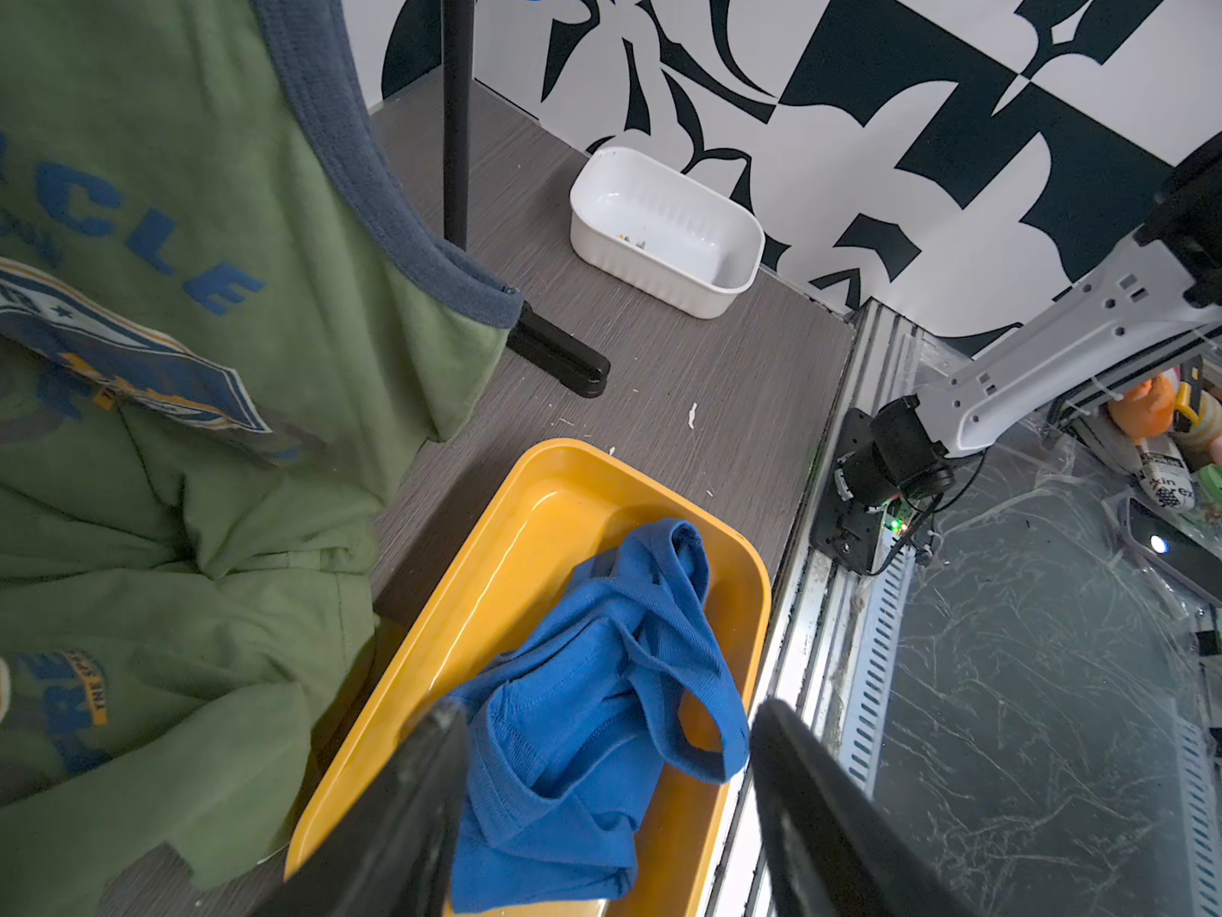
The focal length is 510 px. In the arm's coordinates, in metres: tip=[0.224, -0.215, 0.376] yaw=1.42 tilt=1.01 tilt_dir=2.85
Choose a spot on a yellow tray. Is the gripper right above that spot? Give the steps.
Yellow tray: at (568, 504)
Where the gripper would land: (502, 749)
Gap right in the image ≈ 0.048 m
Gap up in the image ≈ 0.196 m
Image right, in the arm's axes = (cos(yaw), sin(yaw)) = (cos(1.42), sin(1.42)) = (0.150, 0.989)
Image up, in the arm's axes = (-sin(yaw), cos(yaw)) = (-0.989, 0.150)
Move = gap right × image right + gap up × image up = 0.048 × (0.150, 0.989) + 0.196 × (-0.989, 0.150) = (-0.187, 0.077) m
Target = tip + move = (0.224, -0.215) + (-0.187, 0.077) = (0.037, -0.138) m
Distance to move = √((-0.187)² + 0.077²) = 0.202 m
Lined up (within 0.02 m)? 0.202 ≥ 0.02, so no
